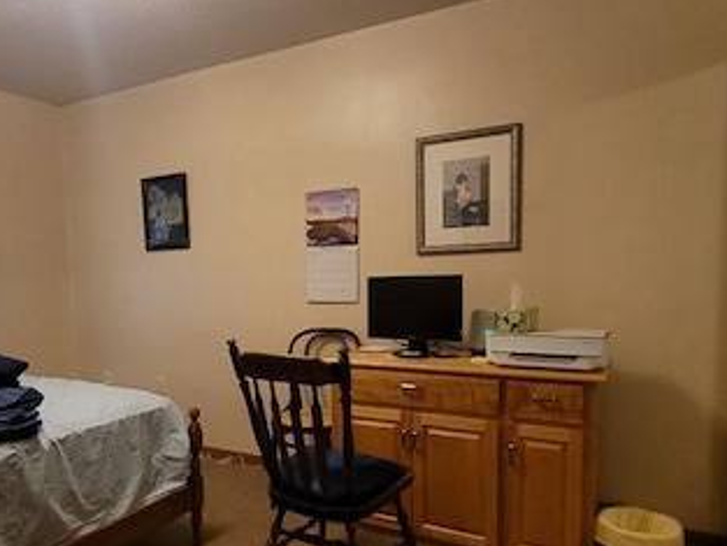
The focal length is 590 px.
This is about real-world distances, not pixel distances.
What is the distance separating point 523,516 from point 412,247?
1.41 metres

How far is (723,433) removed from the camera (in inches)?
109

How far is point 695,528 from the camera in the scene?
280 centimetres

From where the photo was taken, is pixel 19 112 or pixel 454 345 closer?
pixel 454 345

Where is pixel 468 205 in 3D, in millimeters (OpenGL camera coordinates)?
(465, 312, -3118)

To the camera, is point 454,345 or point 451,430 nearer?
point 451,430

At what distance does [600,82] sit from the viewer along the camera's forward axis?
2.92 m

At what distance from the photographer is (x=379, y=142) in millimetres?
3299

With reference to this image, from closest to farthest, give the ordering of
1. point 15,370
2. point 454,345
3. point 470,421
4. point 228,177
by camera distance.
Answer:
point 15,370 < point 470,421 < point 454,345 < point 228,177

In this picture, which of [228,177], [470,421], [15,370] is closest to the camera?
[15,370]

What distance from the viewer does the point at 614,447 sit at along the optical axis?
2.91m

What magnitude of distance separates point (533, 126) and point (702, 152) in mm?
660

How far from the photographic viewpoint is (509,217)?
3.04 meters

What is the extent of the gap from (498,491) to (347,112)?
2.07 metres

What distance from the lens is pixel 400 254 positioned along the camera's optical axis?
3268 mm

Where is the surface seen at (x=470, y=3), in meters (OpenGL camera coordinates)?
(0.45, 1.26, -3.13)

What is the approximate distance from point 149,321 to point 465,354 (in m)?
2.24

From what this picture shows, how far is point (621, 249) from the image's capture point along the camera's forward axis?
2.90 metres

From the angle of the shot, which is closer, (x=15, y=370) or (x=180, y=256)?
(x=15, y=370)

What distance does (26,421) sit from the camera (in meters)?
1.80

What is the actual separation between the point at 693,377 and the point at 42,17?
133 inches

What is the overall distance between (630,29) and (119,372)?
11.7 ft

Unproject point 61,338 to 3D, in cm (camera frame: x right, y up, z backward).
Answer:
(-229, -49, -410)
